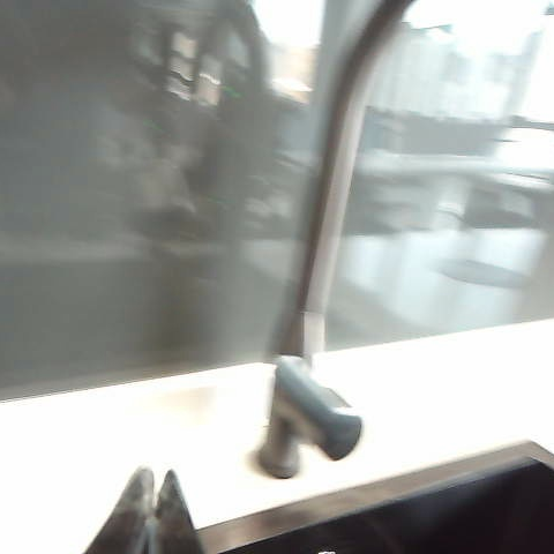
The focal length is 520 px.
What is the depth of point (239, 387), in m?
0.482
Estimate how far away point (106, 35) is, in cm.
36.2
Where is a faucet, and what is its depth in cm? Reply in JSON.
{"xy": [309, 412], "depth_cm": 37.3}
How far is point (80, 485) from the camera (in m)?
0.407
